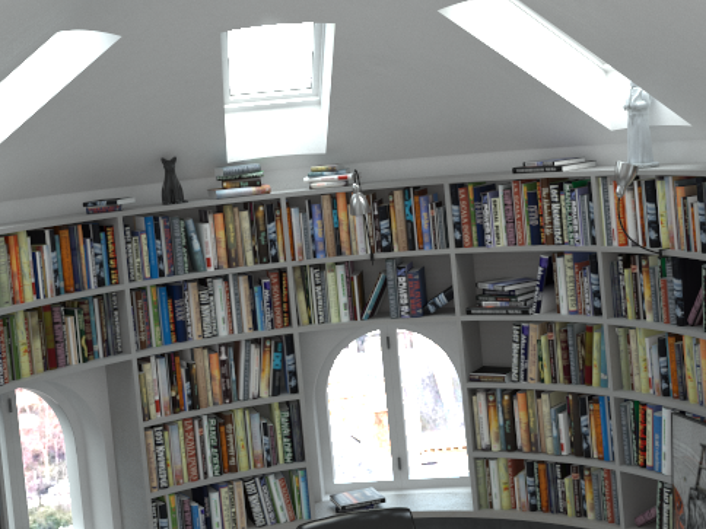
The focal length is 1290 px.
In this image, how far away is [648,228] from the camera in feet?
21.1

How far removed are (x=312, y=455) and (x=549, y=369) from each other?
5.29 ft

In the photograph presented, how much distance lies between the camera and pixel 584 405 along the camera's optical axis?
6.94 meters

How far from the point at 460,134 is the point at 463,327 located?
42.6 inches

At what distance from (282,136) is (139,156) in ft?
2.82

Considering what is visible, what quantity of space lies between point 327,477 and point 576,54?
305 cm

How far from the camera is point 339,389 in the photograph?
31745 mm

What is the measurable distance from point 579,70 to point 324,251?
179cm

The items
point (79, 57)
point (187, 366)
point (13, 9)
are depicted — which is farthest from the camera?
point (187, 366)

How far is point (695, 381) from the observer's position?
632 centimetres

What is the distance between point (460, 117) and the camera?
279 inches

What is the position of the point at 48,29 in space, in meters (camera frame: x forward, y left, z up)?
(5.25, 1.24, 0.96)

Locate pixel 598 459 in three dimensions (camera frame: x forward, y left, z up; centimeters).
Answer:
(694, -131, -104)

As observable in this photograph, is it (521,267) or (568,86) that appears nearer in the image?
(568,86)

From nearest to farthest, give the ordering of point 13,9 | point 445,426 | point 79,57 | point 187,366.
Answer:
point 13,9, point 79,57, point 187,366, point 445,426

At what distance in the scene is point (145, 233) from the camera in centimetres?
709

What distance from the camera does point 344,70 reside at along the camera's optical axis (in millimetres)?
6755

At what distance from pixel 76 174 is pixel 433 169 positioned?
6.69ft

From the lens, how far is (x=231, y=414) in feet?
24.2

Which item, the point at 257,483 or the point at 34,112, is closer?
the point at 34,112

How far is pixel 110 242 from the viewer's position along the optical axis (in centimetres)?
701

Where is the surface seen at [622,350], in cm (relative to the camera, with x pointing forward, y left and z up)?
(673, -140, -44)

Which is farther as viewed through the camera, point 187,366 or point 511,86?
point 187,366
